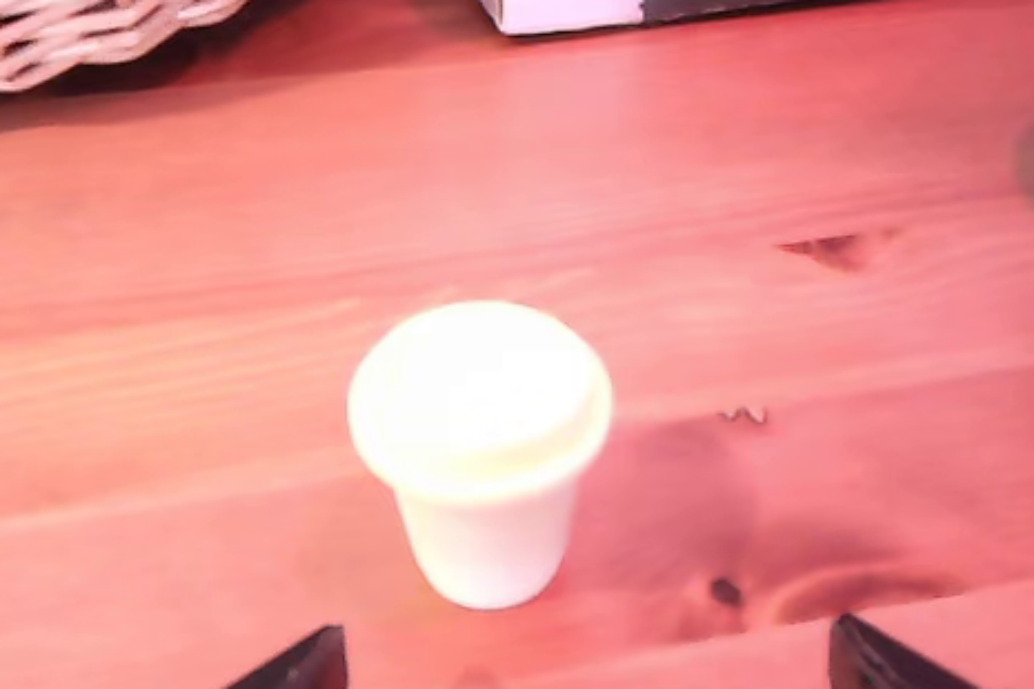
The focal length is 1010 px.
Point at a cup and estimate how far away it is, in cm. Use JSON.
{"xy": [479, 403], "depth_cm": 13.7}
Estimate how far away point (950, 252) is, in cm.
22.7
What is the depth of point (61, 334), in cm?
21.0
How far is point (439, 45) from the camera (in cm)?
28.9
